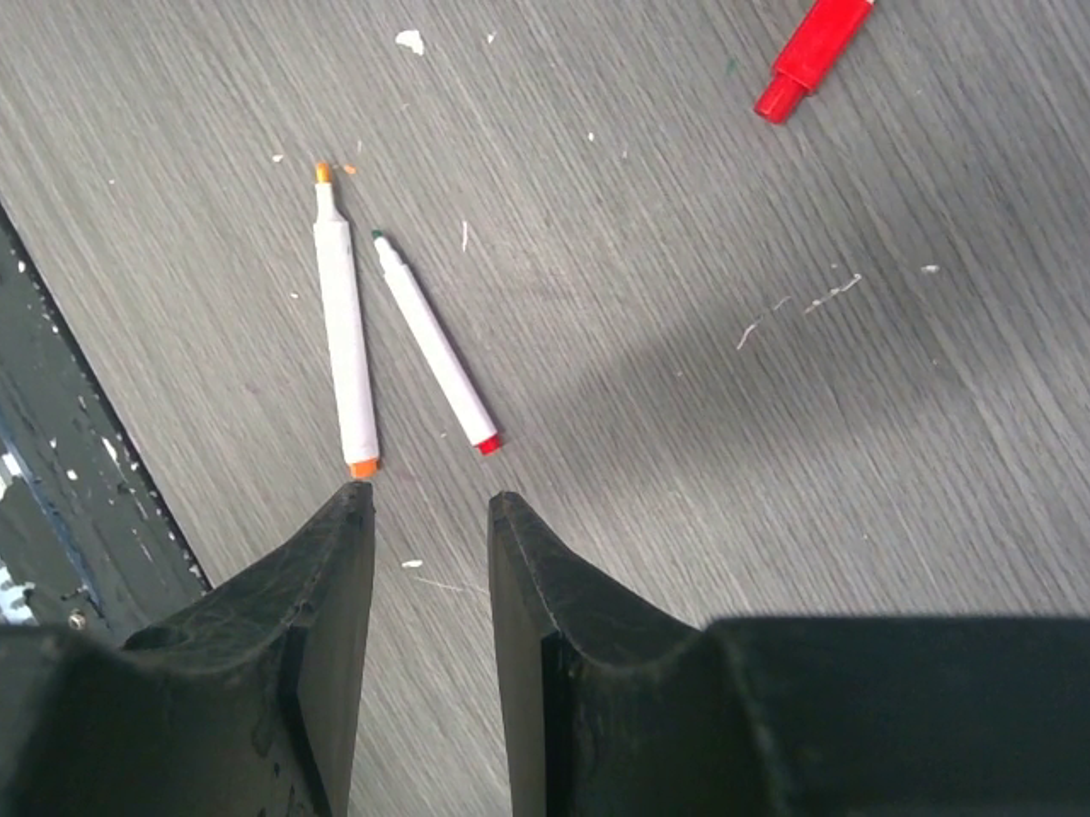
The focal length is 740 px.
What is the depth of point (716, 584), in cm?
24.4
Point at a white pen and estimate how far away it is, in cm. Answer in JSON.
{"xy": [438, 353], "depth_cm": 25.4}
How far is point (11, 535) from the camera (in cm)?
35.5
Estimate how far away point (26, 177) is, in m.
0.309
